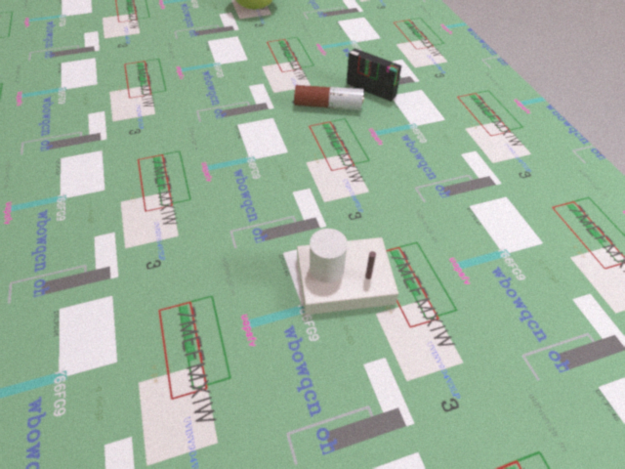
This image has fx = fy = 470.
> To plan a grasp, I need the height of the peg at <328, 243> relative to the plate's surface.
30mm
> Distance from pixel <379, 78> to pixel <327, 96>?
60mm
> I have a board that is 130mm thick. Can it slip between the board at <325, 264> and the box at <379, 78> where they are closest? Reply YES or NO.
YES
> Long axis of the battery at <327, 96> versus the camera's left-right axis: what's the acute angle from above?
6°
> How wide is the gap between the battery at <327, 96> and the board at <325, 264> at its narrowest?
174mm
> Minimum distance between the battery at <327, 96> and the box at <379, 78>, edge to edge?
18mm
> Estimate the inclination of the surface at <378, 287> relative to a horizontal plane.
0°
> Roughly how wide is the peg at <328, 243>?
26mm
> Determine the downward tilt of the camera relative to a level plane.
51°
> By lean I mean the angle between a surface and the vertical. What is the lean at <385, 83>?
0°
